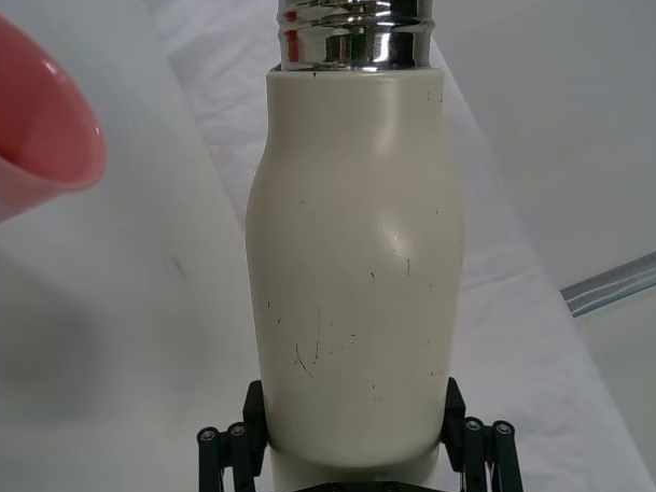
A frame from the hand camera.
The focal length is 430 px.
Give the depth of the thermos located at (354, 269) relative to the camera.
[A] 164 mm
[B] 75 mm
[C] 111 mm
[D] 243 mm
C
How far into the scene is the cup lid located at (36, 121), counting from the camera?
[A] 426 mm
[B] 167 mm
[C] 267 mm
B
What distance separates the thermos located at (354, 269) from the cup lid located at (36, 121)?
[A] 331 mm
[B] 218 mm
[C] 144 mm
C
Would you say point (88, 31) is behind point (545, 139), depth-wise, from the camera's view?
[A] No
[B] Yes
A
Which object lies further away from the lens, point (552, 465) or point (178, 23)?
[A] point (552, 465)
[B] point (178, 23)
B
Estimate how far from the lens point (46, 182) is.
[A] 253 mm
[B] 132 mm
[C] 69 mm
B
